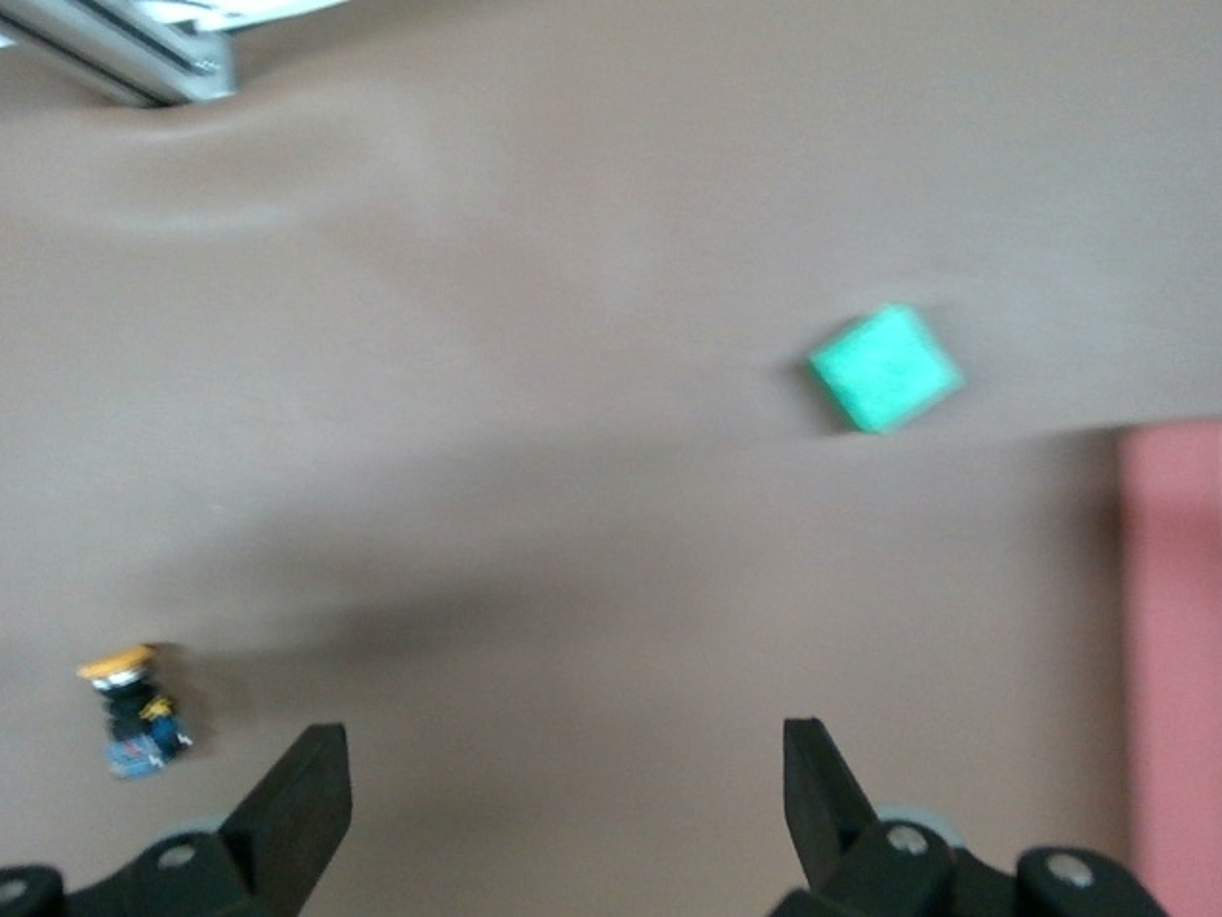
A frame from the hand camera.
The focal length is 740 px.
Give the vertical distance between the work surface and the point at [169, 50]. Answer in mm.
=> 40 mm.
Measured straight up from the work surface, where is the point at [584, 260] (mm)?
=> 0 mm.
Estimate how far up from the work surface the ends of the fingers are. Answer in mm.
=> 278 mm.
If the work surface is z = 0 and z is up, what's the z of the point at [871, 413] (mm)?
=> 49 mm.
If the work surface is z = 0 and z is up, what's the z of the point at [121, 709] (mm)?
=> 29 mm.
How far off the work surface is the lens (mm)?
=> 433 mm.
